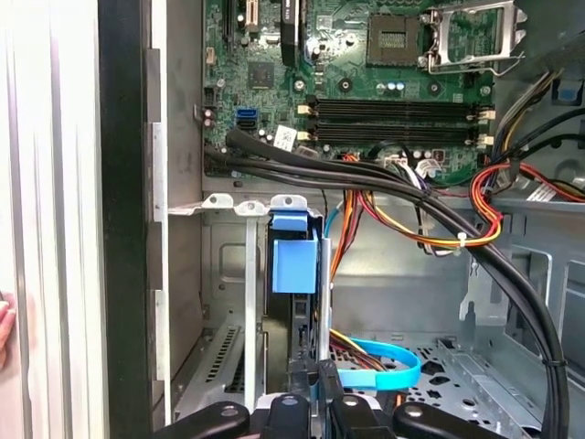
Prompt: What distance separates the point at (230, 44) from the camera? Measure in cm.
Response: About 29.9 cm.

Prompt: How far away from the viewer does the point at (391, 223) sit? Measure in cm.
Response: About 24.7 cm.

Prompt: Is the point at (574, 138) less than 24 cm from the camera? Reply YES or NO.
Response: NO.

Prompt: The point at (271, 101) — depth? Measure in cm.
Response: About 30.4 cm.

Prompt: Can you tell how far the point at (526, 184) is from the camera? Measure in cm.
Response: About 28.1 cm.

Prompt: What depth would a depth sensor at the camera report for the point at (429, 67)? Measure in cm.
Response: About 29.8 cm.

